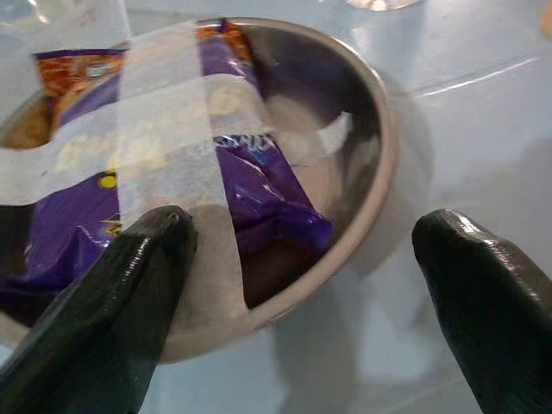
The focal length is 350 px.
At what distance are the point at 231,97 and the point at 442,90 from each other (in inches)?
4.48

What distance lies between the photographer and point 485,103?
171mm

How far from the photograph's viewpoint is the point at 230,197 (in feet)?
0.36

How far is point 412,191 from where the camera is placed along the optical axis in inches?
5.75

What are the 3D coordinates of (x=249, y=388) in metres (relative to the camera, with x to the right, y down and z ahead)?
(-0.008, 0.058, 0.110)

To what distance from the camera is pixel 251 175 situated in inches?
4.51

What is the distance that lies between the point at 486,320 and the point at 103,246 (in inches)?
4.06

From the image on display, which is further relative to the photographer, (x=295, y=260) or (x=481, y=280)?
(x=295, y=260)

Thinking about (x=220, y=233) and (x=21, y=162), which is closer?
(x=220, y=233)

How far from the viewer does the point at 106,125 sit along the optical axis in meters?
0.14

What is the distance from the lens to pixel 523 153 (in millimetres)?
151

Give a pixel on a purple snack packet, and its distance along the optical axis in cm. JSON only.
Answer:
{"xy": [260, 207], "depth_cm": 10.9}

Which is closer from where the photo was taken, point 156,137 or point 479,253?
point 479,253

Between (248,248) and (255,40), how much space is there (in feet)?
0.39

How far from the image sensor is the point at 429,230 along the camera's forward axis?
8.9cm

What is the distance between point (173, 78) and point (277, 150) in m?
0.06

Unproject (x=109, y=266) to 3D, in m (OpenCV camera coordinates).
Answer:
(-0.032, 0.012, 0.066)

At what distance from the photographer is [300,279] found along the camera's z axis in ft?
0.31
